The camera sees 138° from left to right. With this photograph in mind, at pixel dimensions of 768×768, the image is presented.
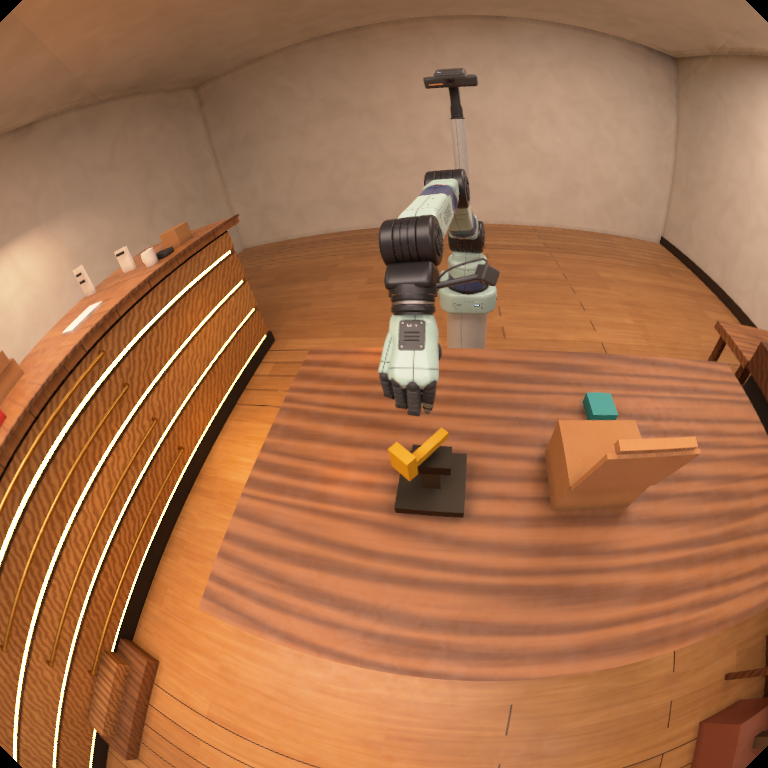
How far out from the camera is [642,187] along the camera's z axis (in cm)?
277.1

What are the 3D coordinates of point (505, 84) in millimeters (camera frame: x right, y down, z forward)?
(1462, -3605, 2409)

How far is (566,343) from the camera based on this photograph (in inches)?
77.41

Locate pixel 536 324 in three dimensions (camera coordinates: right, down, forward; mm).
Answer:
(1135, -443, 2155)

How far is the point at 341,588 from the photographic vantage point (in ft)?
1.586

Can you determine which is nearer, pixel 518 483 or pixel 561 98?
pixel 518 483

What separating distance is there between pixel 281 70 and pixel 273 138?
1056 millimetres

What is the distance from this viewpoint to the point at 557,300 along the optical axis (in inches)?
92.47

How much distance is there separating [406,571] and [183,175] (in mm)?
4983

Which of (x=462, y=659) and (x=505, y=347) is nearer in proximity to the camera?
(x=462, y=659)

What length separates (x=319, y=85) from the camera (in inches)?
108.35

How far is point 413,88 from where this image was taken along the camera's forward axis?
2687 millimetres

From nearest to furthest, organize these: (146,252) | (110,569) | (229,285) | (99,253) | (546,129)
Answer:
(110,569) < (146,252) < (229,285) < (99,253) < (546,129)

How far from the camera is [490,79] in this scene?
240.7 cm

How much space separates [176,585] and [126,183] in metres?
4.002

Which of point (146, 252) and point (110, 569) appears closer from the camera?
point (110, 569)

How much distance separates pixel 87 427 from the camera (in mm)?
927

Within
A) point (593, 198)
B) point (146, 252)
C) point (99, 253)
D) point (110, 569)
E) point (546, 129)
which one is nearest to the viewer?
point (110, 569)

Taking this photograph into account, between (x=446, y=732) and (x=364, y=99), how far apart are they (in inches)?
211.24

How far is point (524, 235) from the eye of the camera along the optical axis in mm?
3459

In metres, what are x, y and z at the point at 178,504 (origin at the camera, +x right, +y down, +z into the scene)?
(-1.159, 0.680, 1.445)

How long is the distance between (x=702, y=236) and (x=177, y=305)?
5371mm

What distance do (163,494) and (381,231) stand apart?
5.600ft
